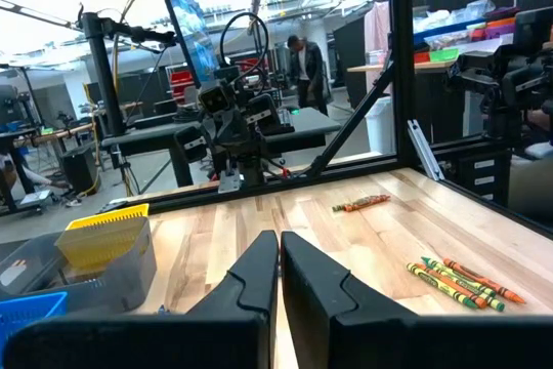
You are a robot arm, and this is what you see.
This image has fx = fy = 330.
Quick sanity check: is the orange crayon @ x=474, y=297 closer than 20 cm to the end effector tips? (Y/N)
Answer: N
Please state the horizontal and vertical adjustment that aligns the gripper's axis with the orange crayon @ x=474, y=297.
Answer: right: 22.1 cm / down: 16.5 cm
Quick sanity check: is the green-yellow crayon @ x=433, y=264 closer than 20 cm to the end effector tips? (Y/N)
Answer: N
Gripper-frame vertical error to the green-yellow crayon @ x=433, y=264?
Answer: down: 16.9 cm
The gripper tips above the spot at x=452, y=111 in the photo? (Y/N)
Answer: N
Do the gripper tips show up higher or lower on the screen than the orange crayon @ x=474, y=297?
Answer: higher
